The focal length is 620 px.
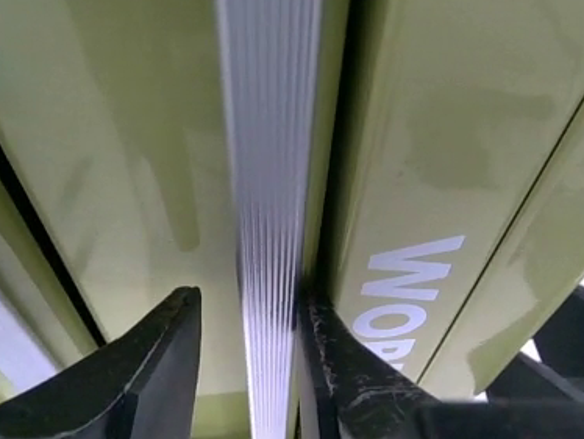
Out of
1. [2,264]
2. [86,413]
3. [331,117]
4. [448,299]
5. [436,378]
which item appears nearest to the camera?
[86,413]

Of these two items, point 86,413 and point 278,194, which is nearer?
point 86,413

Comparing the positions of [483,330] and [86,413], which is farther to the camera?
[483,330]

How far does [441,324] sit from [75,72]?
0.343 ft

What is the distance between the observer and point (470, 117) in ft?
0.304

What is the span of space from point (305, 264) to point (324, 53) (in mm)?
56

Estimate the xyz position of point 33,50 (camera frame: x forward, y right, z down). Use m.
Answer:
(0.084, -0.036, -0.023)

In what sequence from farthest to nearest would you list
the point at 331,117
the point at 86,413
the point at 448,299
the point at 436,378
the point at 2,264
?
the point at 436,378, the point at 448,299, the point at 2,264, the point at 331,117, the point at 86,413

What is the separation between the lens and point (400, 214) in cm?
11.2

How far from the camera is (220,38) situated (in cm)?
8.1

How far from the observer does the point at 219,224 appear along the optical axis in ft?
0.399

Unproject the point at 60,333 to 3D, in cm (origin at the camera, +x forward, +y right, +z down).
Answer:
(14.8, -5.7, 2.8)

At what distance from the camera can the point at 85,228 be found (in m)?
0.121

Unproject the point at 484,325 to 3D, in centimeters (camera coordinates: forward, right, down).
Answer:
(15.6, 4.9, 2.7)

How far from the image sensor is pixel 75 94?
0.300ft

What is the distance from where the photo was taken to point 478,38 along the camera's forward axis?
0.080 meters

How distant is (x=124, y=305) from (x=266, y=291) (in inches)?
1.49

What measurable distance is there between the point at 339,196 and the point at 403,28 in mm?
41

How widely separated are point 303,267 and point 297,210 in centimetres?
2.3

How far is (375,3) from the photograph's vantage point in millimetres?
79

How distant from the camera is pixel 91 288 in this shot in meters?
0.140

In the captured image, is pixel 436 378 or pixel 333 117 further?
pixel 436 378

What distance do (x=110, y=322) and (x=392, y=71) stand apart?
103mm
